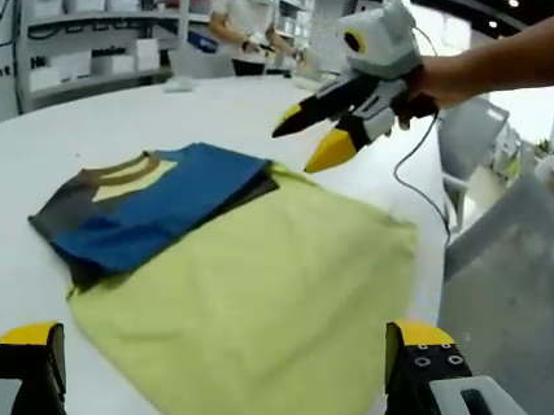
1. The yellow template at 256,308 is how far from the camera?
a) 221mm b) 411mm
a)
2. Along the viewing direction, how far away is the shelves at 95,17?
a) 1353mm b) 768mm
a)
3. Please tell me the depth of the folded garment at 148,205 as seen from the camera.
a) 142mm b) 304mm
b)
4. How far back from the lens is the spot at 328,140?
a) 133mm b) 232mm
b)
